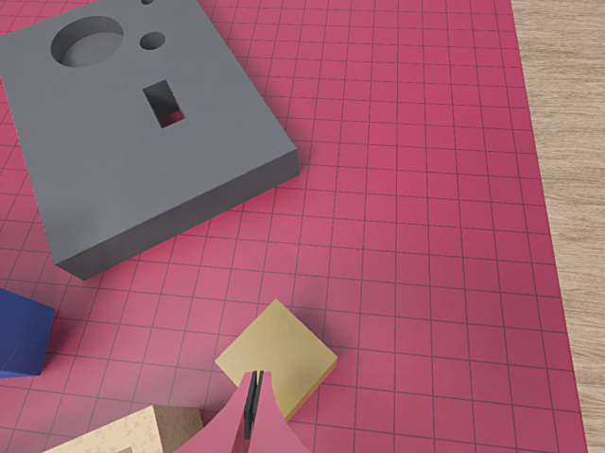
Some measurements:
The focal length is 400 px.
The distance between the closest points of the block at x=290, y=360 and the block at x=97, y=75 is 0.063m.
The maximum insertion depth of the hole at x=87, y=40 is 0.012m.
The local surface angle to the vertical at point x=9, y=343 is 0 deg.
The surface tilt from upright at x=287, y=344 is 90 deg.
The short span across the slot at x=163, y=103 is 0.014m.
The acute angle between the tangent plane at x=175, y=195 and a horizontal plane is 0 deg.
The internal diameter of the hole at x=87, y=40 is 0.043m.
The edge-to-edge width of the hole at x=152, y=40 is 0.015m.
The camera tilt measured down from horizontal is 65 deg.
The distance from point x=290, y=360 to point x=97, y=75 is 0.188m.
